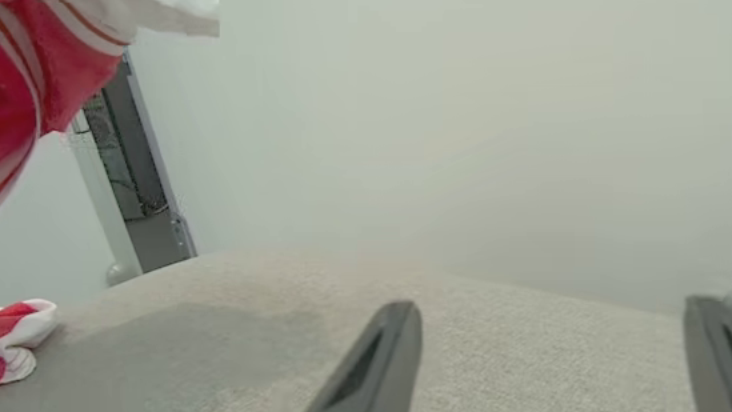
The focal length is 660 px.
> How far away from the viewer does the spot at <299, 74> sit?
Somewhere near 98 cm.
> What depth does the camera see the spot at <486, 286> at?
Depth: 46 cm.
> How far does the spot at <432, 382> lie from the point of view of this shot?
It's 34 cm away.
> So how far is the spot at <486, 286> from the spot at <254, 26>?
Best guess: 67 cm.
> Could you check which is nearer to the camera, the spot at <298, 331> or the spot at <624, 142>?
It looks like the spot at <298, 331> is nearer.
